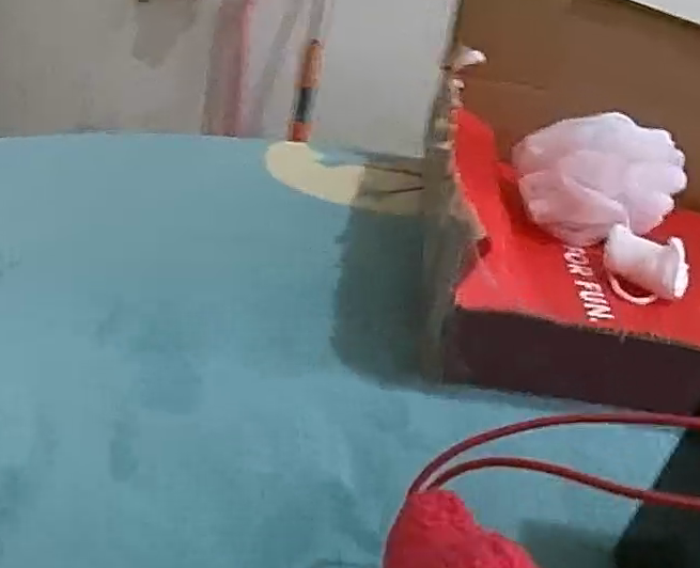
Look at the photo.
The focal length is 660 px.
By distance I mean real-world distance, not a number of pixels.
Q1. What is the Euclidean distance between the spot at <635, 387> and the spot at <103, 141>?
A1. 38.8 cm

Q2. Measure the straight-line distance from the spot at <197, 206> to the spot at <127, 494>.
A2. I'd say 20.1 cm.

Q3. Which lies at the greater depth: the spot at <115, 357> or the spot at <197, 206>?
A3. It would be the spot at <197, 206>.

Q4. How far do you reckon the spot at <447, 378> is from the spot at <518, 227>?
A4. Estimated: 14.5 cm.

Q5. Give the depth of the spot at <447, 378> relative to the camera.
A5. Close to 23.0 cm.

